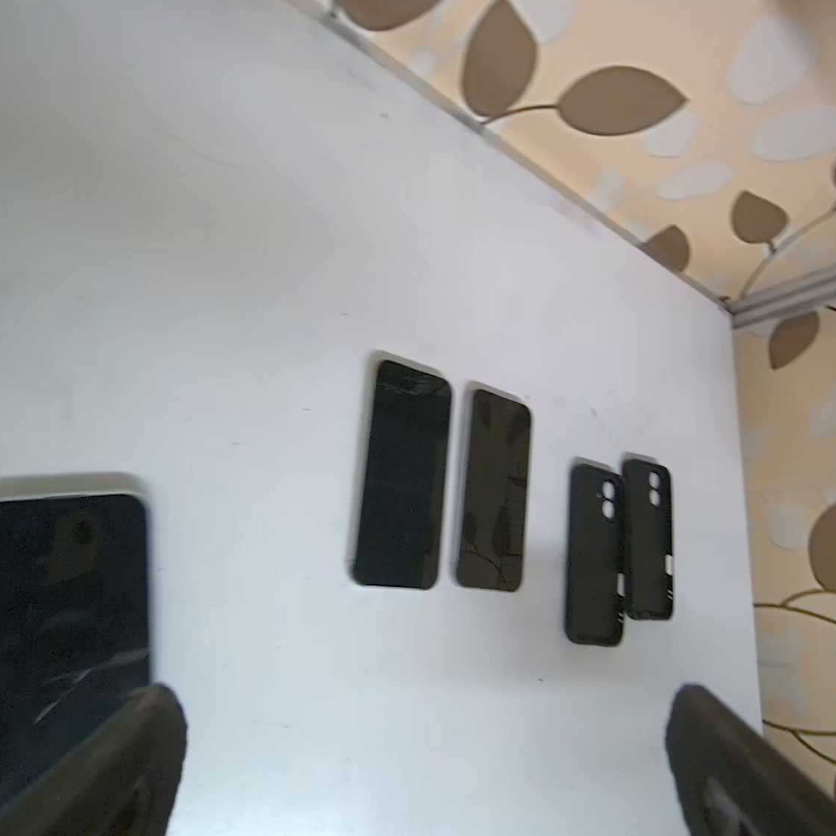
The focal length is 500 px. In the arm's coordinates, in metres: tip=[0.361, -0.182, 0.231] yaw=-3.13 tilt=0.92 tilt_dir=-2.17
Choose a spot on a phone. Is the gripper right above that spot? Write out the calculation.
Phone: pixel (407, 452)
Where the gripper would land: (173, 622)
Gap right in the picture ≈ 0.138 m
Gap up in the picture ≈ 0.100 m
Picture right, in the arm's axes = (cos(yaw), sin(yaw)) = (cos(-3.13), sin(-3.13)) = (-1.000, -0.012)
Picture up, in the arm's axes = (-sin(yaw), cos(yaw)) = (0.012, -1.000)
Move = gap right · picture right + gap up · picture up = 0.138 · (-1.000, -0.012) + 0.100 · (0.012, -1.000) = (-0.137, -0.102) m
New position = tip + move = (0.361, -0.182) + (-0.137, -0.102) = (0.224, -0.284) m
Distance to move = √((-0.137)² + (-0.102)²) = 0.171 m
Lined up (within 0.02 m)? 0.171 ≥ 0.02, so no
